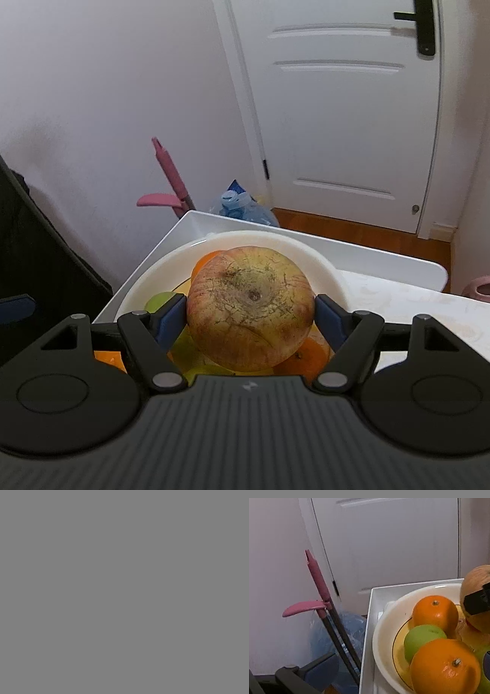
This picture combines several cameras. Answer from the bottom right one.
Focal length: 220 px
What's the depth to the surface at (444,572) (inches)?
51 in
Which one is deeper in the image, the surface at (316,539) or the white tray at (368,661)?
the surface at (316,539)
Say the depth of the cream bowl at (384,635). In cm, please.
27 cm
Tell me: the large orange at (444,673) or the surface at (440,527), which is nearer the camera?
the large orange at (444,673)
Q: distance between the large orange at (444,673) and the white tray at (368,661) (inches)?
4 in
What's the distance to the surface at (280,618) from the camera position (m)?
0.88 m
